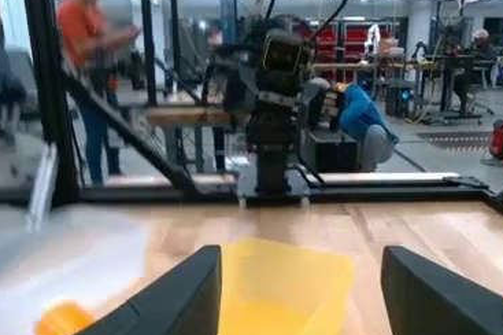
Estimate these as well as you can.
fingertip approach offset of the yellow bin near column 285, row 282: 296 millimetres
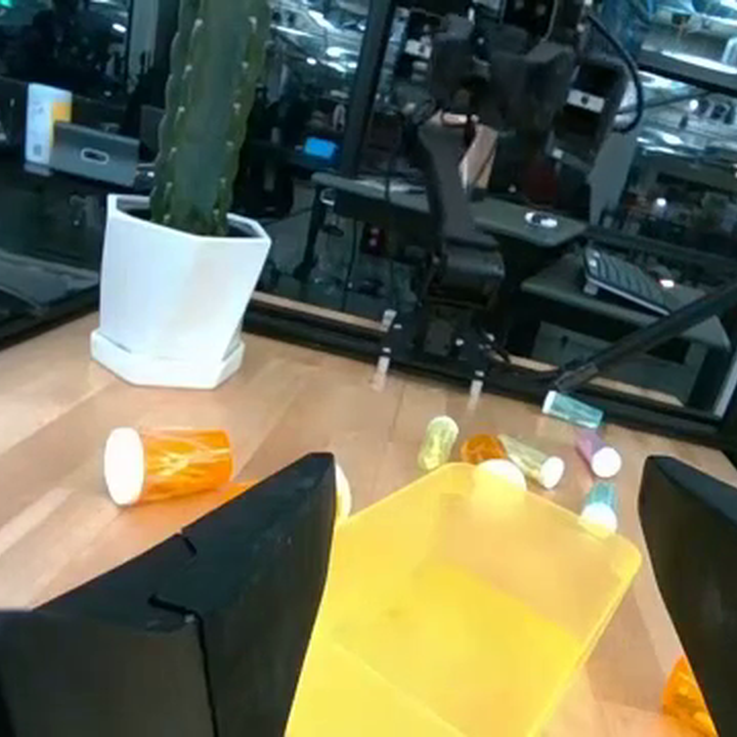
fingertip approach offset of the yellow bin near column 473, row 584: 250 millimetres
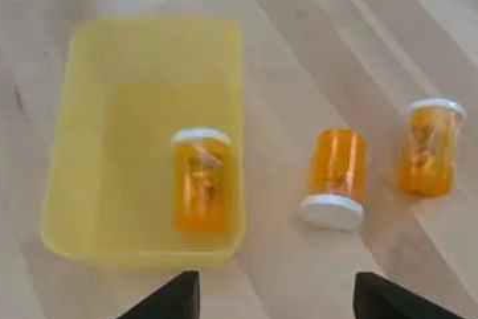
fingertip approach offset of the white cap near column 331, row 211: 196 millimetres
